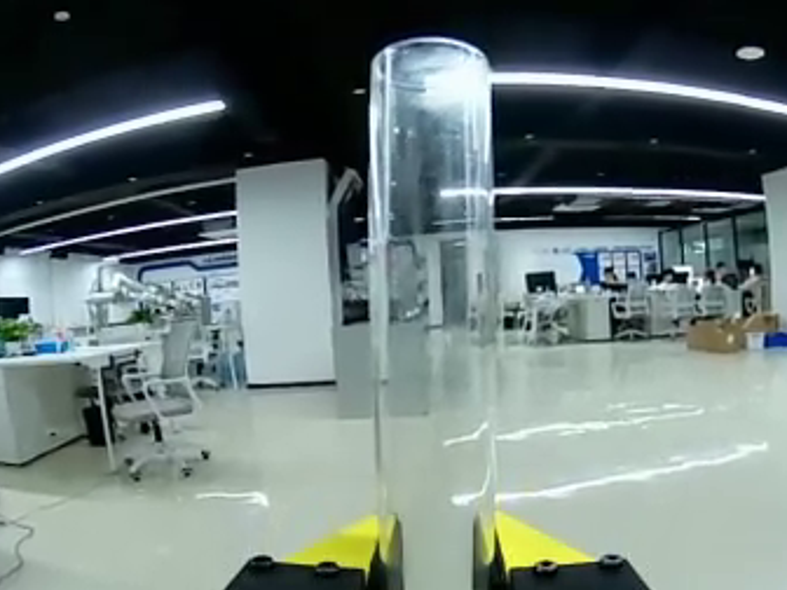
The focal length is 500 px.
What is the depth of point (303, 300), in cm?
473.7
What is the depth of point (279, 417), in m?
3.730
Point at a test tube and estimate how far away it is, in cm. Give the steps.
Pixel: (432, 272)
Opposite edges: (375, 420), (492, 417)
Size in pixels = √((492 − 375)² + (420 − 417)²) = 117 px
Actual size ≈ 2.3 cm
Distance = focal length × actual size / size in pixels = 500 × 2.3 / 117 = 9.8 cm
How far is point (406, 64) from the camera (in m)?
0.092
